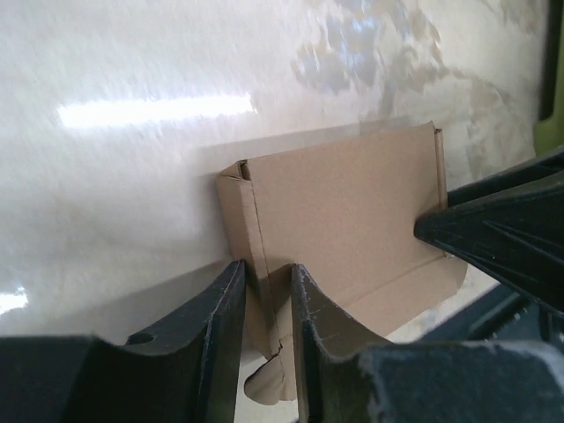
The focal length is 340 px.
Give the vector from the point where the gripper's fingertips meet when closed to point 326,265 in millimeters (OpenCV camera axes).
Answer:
(26, -1, 10)

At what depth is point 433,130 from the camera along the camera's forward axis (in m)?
0.19

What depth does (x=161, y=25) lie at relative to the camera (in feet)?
0.44

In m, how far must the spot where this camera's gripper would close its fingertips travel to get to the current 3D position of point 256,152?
0.06

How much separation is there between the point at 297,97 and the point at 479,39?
181mm

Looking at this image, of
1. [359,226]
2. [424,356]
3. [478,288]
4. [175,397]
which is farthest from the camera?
[478,288]

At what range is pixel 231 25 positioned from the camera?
0.15m

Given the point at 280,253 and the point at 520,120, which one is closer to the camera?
the point at 280,253

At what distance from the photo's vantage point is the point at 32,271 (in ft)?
0.38

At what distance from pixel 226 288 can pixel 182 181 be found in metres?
0.06

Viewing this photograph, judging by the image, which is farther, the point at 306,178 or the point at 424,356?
the point at 306,178

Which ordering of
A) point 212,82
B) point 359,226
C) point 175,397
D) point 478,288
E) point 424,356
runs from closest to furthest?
point 424,356 < point 175,397 < point 212,82 < point 359,226 < point 478,288

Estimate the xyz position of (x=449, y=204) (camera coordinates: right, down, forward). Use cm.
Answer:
(9.9, -0.6, 20.8)

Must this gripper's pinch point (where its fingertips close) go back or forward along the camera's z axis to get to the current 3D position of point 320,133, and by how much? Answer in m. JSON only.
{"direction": "forward", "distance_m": 0.033}

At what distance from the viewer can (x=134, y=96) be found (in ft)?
0.43

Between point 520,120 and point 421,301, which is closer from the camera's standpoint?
point 421,301

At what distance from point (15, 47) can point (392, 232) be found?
173 mm

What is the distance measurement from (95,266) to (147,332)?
0.07m

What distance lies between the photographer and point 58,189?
0.12 metres

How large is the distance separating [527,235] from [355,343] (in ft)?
0.43

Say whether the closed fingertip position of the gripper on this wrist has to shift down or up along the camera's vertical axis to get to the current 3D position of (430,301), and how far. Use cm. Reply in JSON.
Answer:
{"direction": "down", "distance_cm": 2.9}

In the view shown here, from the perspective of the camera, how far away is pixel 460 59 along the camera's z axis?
0.25m

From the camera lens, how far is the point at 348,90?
0.19 meters

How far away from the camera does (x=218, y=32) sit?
0.481 ft

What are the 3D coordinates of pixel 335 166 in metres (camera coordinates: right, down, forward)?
(0.021, -0.021, 0.155)

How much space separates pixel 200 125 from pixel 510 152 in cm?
27.8

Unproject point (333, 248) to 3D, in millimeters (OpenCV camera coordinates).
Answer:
(21, 16, 159)
